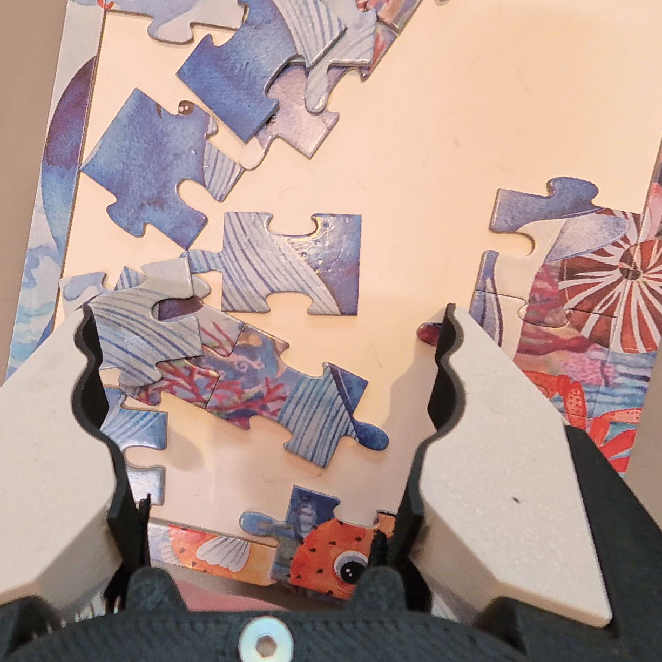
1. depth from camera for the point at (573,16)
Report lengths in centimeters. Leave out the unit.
15.7
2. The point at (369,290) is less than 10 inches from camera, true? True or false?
True.
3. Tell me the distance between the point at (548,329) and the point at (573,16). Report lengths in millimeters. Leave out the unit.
101
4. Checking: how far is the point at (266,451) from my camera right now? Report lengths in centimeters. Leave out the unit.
15.1
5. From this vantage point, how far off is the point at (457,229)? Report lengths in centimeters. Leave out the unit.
15.6
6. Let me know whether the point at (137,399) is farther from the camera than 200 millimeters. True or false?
False.
